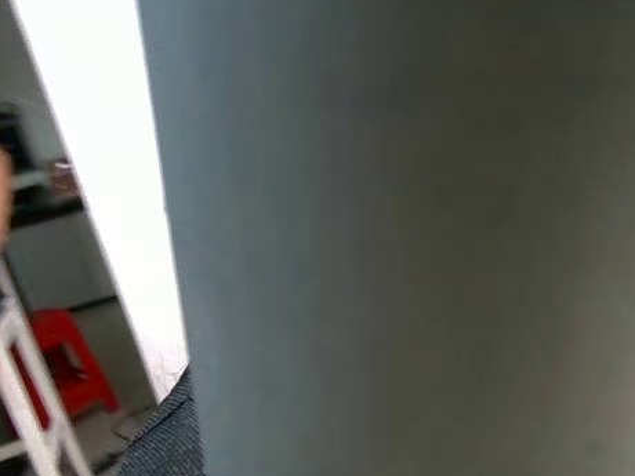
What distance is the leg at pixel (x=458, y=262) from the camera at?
Its depth is about 44 mm.
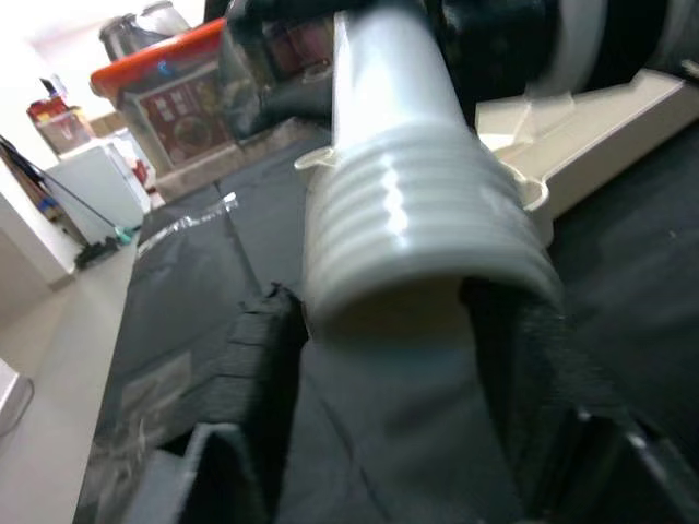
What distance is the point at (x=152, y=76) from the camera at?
Its depth is about 1107 mm.
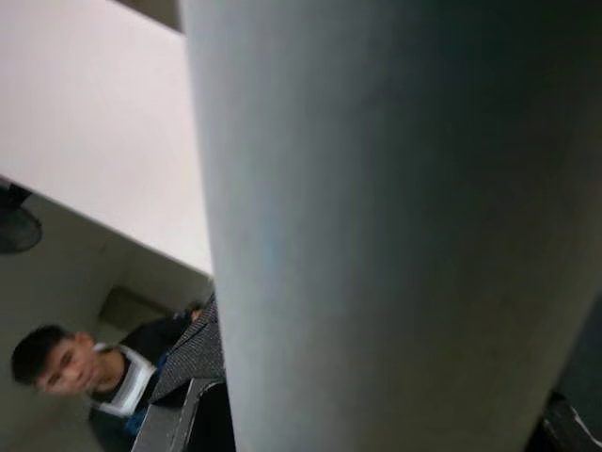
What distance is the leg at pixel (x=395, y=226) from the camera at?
Its depth is about 45 mm.
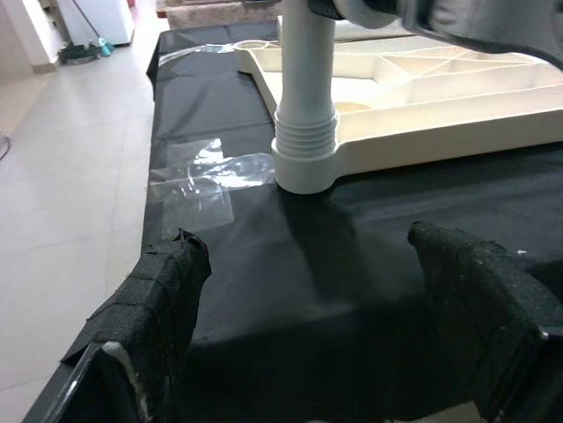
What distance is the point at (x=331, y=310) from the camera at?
Its depth is about 217 mm.
